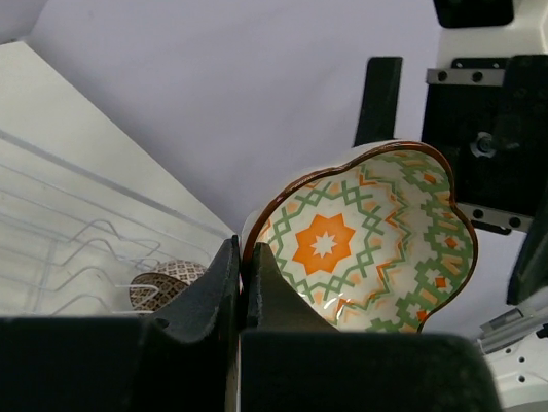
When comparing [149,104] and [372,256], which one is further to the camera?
[149,104]

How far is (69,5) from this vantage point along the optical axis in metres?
0.62

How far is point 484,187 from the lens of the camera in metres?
0.24

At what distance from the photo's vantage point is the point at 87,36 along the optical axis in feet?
2.10

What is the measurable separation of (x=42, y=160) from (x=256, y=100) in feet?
1.07

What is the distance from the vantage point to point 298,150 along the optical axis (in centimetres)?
69.2

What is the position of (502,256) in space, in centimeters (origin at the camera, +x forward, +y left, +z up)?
(76.2, -43.1, -9.6)

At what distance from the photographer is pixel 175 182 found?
707 millimetres

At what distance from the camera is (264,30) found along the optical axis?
60.1 centimetres

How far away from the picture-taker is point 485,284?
80.0 centimetres

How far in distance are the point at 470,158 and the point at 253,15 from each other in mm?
457

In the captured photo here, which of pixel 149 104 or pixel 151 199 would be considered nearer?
pixel 151 199

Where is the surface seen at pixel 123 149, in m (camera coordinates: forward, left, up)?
(0.654, 0.247, 0.092)

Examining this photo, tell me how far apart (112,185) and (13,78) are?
0.21 metres

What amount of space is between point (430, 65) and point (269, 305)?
23.77 inches

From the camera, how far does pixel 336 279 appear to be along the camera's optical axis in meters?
0.18

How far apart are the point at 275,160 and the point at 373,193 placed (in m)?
0.54

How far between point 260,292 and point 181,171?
2.208ft

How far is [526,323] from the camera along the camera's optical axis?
79.7cm

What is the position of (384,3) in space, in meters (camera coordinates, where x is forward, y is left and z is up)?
(0.563, -0.155, 0.285)

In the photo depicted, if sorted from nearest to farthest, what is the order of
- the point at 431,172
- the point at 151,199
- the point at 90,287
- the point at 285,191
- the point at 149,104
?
the point at 285,191, the point at 431,172, the point at 90,287, the point at 151,199, the point at 149,104

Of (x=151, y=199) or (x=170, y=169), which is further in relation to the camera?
(x=170, y=169)

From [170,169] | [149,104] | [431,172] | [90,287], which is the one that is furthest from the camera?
[170,169]
